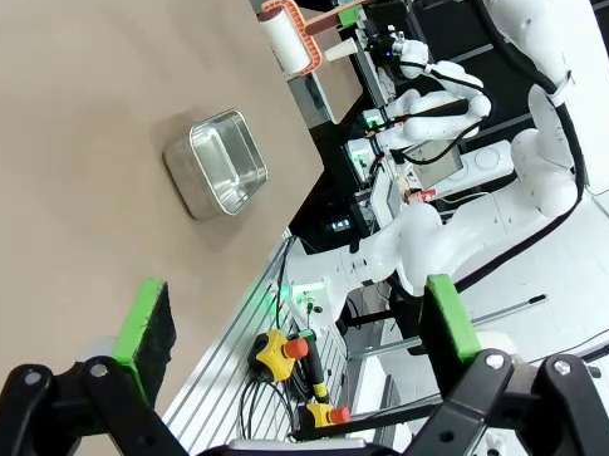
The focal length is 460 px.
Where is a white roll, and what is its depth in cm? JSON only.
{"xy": [288, 47], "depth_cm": 67.8}
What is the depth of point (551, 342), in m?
2.759
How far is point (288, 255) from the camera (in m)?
1.138
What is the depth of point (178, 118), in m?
0.646
